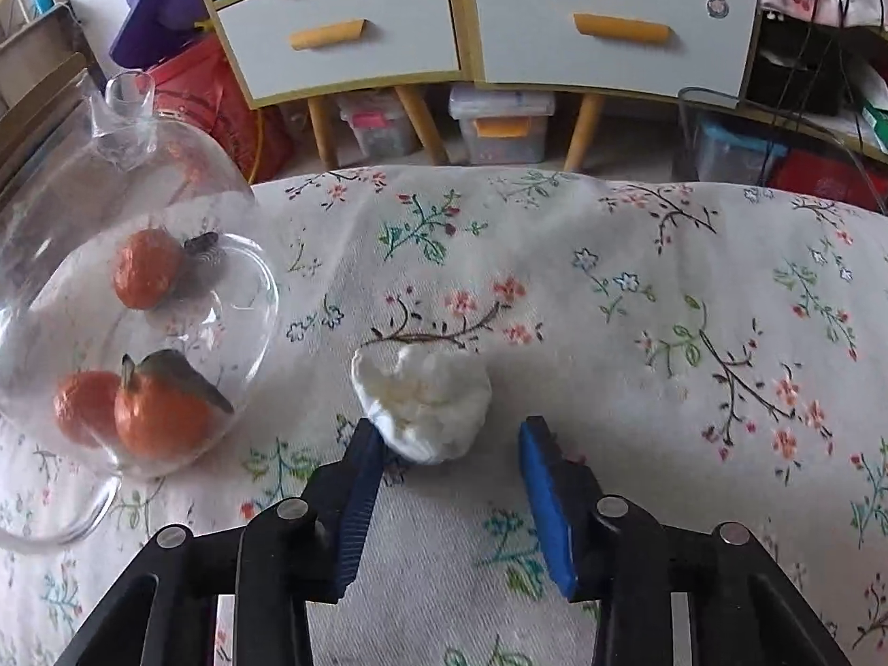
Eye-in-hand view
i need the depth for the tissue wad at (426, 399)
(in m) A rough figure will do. 0.11 m, roughly.
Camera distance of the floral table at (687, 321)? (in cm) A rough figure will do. About 13 cm.
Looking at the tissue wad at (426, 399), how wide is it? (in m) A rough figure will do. Around 0.04 m across.
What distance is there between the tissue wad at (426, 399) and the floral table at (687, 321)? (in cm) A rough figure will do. Close to 10 cm.
